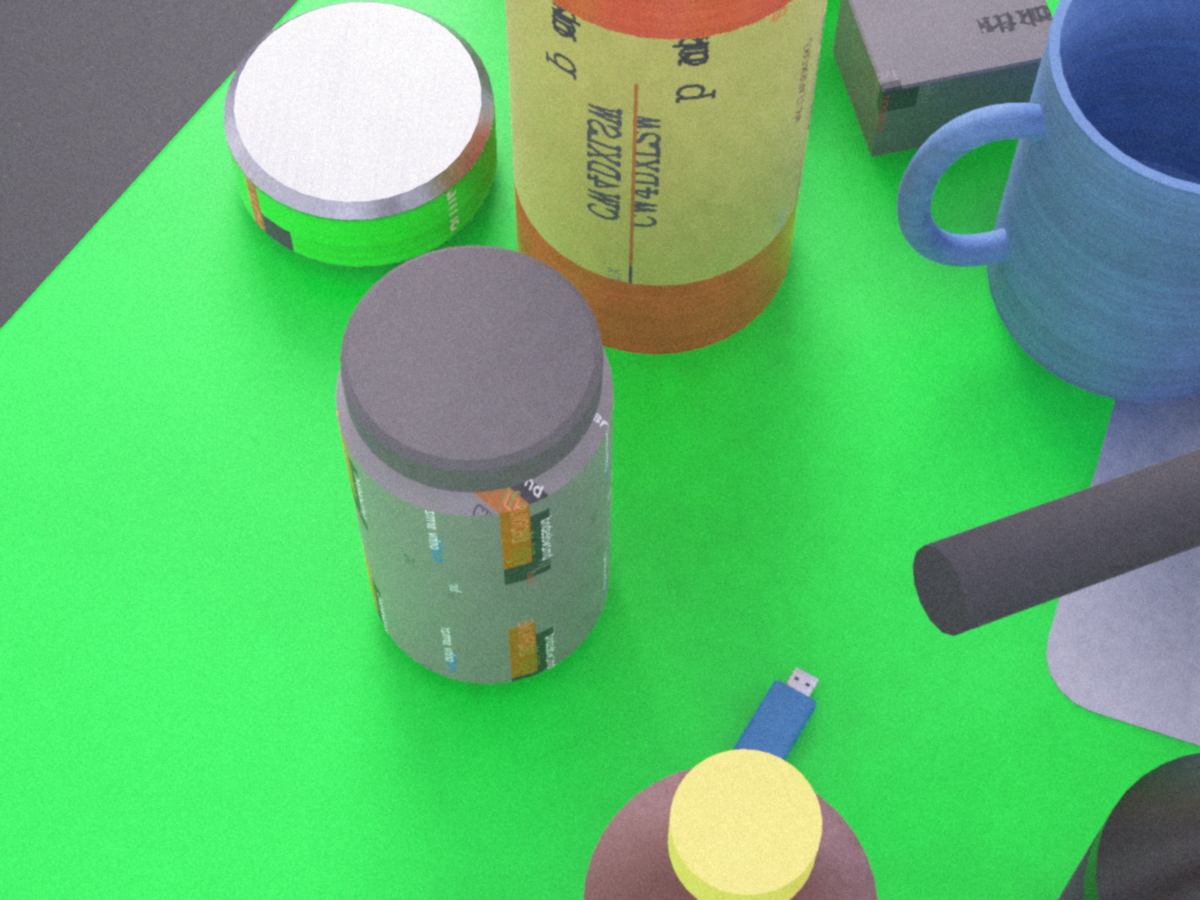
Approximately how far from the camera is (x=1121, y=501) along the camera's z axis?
0.533 meters

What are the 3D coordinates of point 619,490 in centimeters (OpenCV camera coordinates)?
(0.6, 1.2, 68.8)

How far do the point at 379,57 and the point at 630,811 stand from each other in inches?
12.14

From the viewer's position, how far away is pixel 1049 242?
66.3 centimetres

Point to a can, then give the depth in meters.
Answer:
(362,133), 0.707 meters

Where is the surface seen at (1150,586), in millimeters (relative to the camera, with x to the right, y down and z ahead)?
(162, 40, 673)

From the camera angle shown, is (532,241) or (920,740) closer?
(920,740)

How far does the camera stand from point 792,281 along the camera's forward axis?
2.374 ft

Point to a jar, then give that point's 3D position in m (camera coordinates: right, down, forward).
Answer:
(480, 460), at (-0.028, 0.003, 0.542)

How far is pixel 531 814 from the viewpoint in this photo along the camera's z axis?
63.9 centimetres

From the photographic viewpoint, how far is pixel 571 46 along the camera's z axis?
0.589 meters

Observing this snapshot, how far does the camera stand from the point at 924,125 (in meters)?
0.737

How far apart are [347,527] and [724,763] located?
249 millimetres

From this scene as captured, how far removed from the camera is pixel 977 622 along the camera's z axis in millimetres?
519

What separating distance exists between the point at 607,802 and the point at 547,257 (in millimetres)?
166

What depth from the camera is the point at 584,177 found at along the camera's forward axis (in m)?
0.637

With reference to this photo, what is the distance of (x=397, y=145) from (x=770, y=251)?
0.394ft

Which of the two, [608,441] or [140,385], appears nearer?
[608,441]

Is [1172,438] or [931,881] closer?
[931,881]
